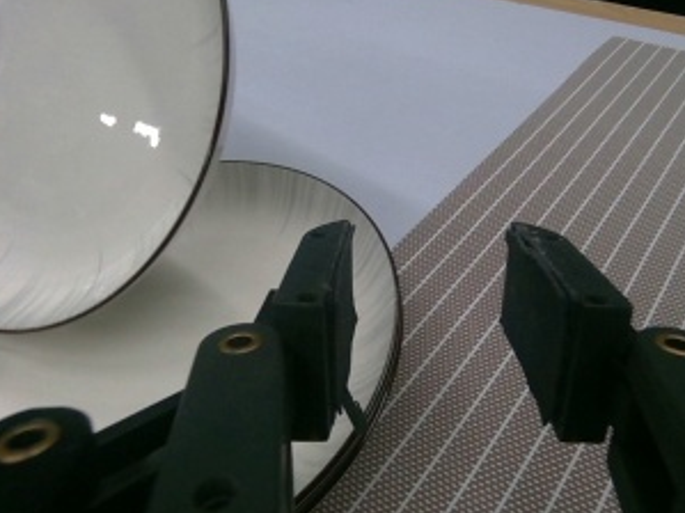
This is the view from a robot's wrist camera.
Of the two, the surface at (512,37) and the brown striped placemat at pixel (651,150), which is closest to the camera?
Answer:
the brown striped placemat at pixel (651,150)
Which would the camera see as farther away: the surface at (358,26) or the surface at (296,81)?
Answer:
the surface at (358,26)
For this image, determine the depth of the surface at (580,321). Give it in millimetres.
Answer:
68 millimeters
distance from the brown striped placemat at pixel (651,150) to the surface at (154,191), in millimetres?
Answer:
262 millimeters
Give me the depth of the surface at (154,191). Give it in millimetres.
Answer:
190 millimeters
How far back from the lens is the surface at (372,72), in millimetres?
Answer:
374 millimeters
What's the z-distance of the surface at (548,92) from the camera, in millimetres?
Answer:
326 millimeters
